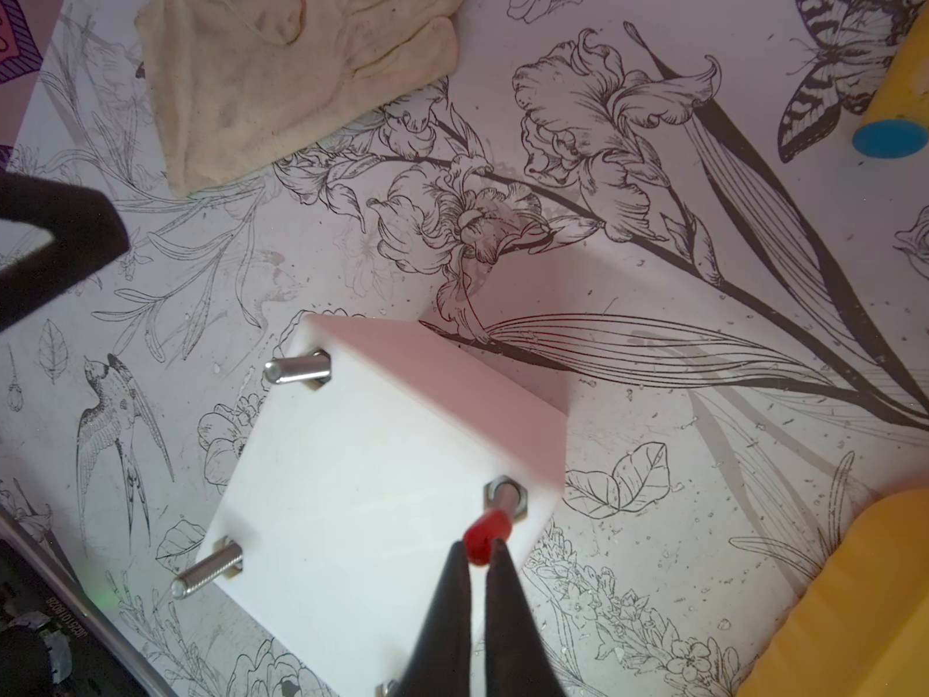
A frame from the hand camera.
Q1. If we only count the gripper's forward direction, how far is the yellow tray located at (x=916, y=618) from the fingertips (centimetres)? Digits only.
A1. 2.1

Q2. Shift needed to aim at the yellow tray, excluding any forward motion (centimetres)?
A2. 15.3 right, then 5.3 down

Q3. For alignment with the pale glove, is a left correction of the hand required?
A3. yes

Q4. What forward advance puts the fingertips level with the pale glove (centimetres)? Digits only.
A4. 25.0

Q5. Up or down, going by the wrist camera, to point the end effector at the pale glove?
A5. up

